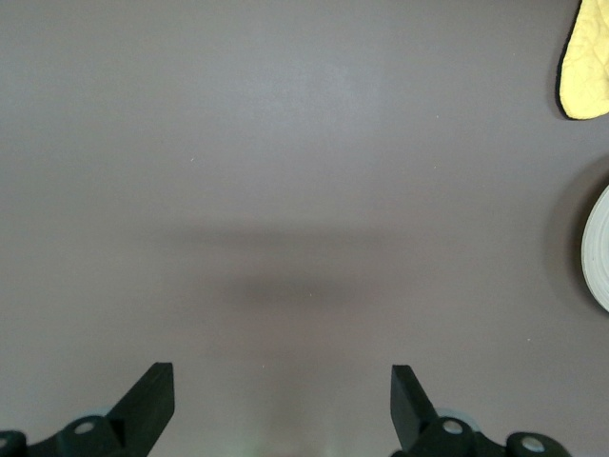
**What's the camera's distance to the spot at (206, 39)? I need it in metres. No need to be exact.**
0.52 metres

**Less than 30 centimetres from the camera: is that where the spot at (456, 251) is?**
no

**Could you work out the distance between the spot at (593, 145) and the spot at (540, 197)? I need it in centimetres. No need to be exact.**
11 centimetres

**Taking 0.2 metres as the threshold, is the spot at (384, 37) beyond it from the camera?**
yes

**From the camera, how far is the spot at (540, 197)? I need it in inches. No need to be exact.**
23 inches

